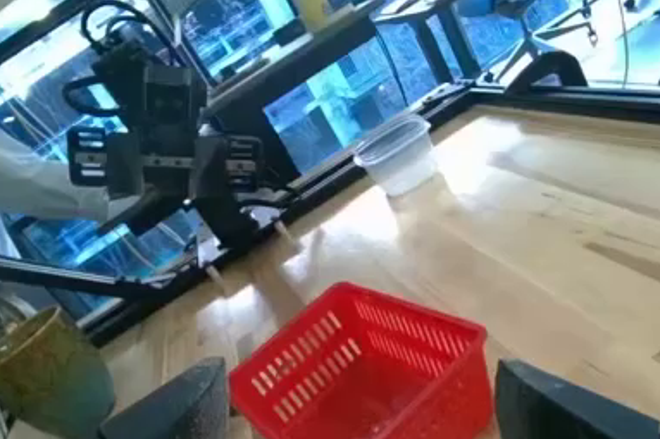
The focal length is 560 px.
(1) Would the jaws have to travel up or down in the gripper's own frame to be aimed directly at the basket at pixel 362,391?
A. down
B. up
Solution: A.
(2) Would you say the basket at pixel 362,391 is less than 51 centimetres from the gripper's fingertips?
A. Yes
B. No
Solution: A.
